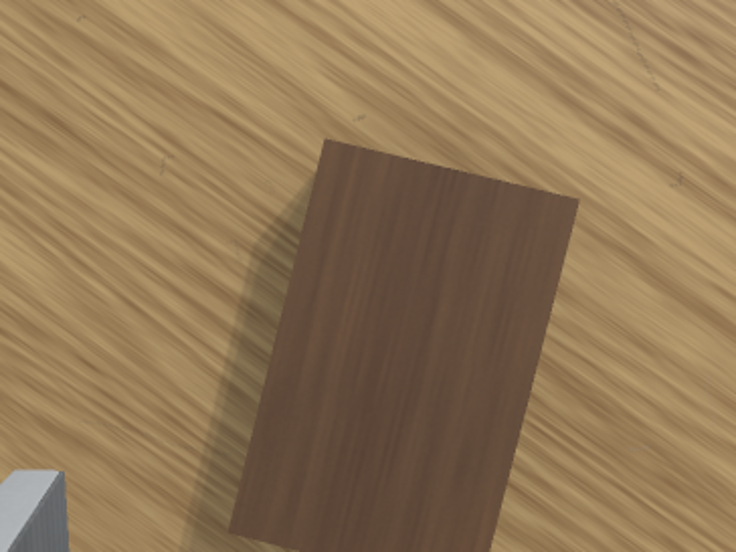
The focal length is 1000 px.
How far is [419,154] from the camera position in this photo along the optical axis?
0.194m

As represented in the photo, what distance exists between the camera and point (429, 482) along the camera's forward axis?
17.0cm

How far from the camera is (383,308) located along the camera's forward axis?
0.170 meters

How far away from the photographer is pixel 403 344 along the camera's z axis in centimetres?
17.0

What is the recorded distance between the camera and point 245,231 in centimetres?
19.3

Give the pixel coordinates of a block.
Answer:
(403, 366)

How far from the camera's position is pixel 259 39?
0.635 feet

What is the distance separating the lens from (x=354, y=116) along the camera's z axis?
7.62 inches

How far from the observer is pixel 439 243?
0.559 ft
